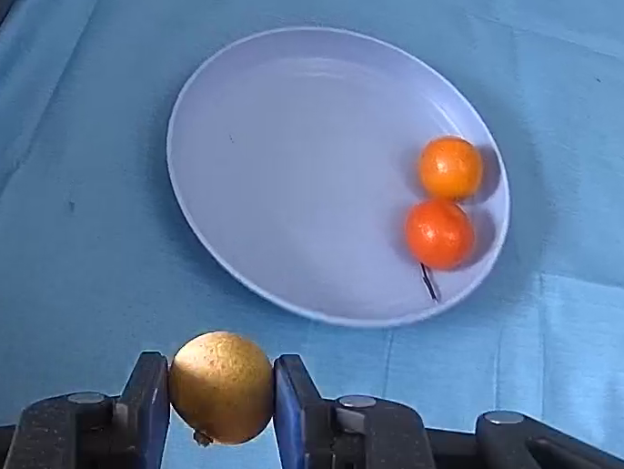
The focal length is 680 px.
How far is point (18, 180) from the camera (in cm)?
35.4
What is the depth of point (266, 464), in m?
0.294
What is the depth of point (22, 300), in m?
0.321
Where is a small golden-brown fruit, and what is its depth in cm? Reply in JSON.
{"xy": [220, 380], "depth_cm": 12.8}
